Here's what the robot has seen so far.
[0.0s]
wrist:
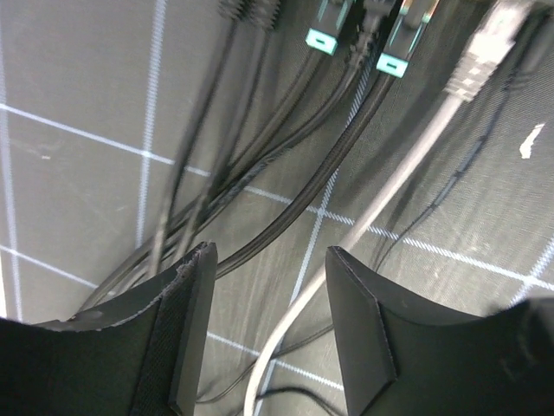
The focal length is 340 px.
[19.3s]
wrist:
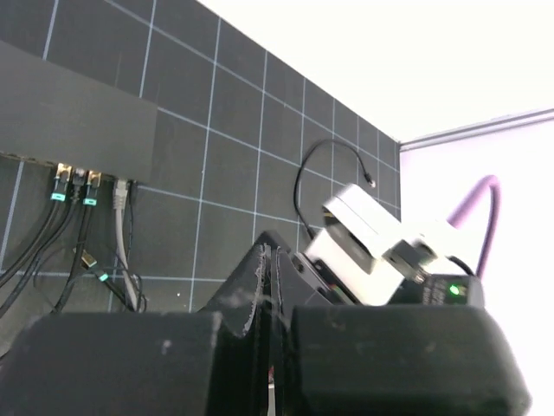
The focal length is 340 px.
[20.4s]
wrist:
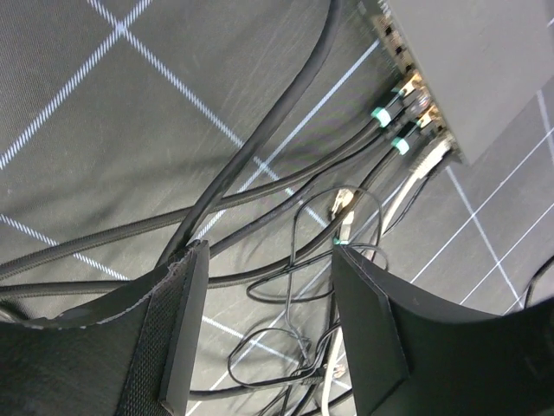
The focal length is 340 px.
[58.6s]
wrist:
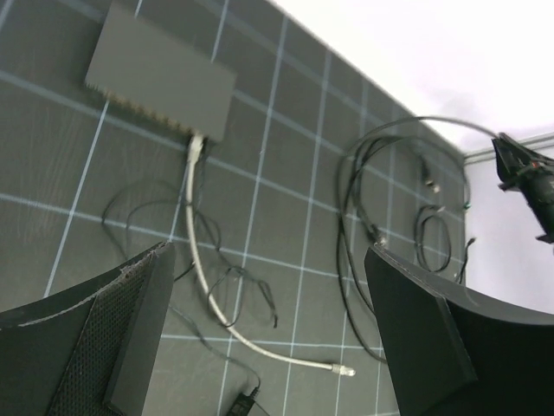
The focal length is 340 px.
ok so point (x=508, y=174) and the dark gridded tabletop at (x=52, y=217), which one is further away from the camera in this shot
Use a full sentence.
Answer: For point (x=508, y=174) versus the dark gridded tabletop at (x=52, y=217), the deeper object is point (x=508, y=174).
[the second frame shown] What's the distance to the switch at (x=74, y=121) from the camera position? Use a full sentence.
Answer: The distance between the lens and the switch at (x=74, y=121) is 34.1 centimetres.
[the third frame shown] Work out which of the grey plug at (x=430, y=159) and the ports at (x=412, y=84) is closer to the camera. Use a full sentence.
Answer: When the grey plug at (x=430, y=159) and the ports at (x=412, y=84) are compared by distance to the camera, the closer is the ports.
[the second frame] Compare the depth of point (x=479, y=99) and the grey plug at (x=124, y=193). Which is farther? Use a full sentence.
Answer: Of the pair point (x=479, y=99) and the grey plug at (x=124, y=193), the one farther out is point (x=479, y=99).
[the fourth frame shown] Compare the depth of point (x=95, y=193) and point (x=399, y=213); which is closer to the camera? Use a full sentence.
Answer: Weighing point (x=95, y=193) against point (x=399, y=213) for camera distance, the nearer is point (x=95, y=193).
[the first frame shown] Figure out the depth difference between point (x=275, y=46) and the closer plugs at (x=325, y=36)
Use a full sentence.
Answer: The distance from the camera to point (x=275, y=46) minus the distance to the plugs at (x=325, y=36) comes out to 2.9 centimetres.
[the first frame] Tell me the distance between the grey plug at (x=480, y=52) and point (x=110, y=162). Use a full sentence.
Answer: Measured point to point, the grey plug at (x=480, y=52) and point (x=110, y=162) are 19.5 centimetres apart.
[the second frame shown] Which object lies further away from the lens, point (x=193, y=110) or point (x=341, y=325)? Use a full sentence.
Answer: From the camera's viewpoint, the farther of point (x=193, y=110) and point (x=341, y=325) is point (x=193, y=110).
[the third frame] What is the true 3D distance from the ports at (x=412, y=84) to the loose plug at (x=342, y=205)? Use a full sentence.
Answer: The 3D distance between the ports at (x=412, y=84) and the loose plug at (x=342, y=205) comes to 9.2 centimetres.
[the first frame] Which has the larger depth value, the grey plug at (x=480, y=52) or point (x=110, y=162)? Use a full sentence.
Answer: Between the grey plug at (x=480, y=52) and point (x=110, y=162), the greater distance from the camera belongs to point (x=110, y=162).
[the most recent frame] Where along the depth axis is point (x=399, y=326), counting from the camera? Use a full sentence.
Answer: The distance from the camera to point (x=399, y=326) comes out to 11.1 centimetres.
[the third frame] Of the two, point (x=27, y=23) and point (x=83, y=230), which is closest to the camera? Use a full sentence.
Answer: In the comparison between point (x=27, y=23) and point (x=83, y=230), the closer to the camera is point (x=27, y=23).
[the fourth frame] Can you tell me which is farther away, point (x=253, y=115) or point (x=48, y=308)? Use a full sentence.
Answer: Checking point (x=253, y=115) against point (x=48, y=308), the farther from the camera turns out to be point (x=253, y=115).
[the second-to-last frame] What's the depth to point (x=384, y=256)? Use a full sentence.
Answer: The depth of point (x=384, y=256) is 28.2 centimetres.
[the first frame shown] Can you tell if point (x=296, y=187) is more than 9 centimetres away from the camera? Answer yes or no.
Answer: Yes.
